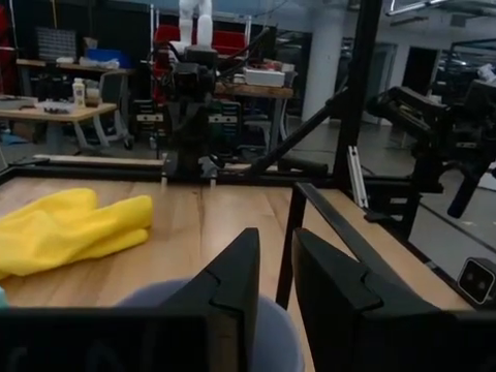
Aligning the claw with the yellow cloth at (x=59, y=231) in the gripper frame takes 25 cm to the left and 13 cm down.
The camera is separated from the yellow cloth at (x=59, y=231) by 41 cm.
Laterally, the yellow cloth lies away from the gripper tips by 25 cm to the left.
